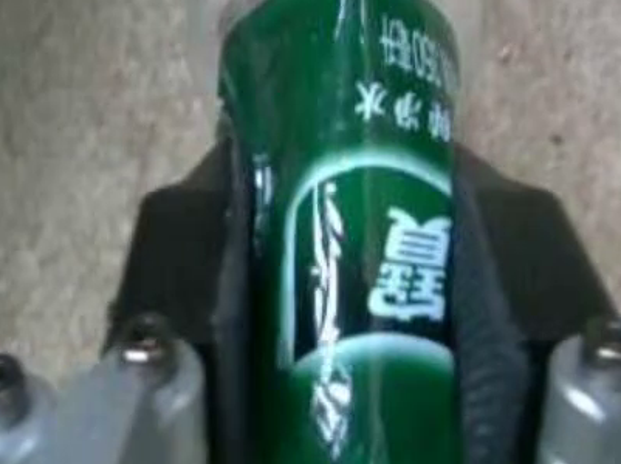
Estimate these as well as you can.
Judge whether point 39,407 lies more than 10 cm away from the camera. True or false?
False.

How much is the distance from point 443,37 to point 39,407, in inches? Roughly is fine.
~3 in

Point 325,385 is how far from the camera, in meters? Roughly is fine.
I'd estimate 0.10 m.

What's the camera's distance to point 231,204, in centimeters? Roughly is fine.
It's about 11 cm away.

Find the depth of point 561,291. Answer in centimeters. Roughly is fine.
I'd estimate 9 cm.

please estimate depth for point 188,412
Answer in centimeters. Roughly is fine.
It's roughly 8 cm from the lens.

